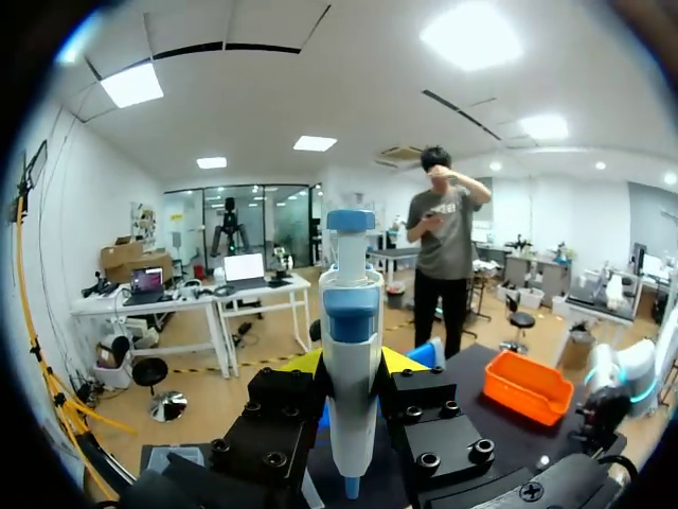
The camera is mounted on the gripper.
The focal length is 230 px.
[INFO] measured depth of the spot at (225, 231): 2.60 meters
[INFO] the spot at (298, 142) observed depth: 3.19 meters
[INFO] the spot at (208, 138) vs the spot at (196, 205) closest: the spot at (208, 138)
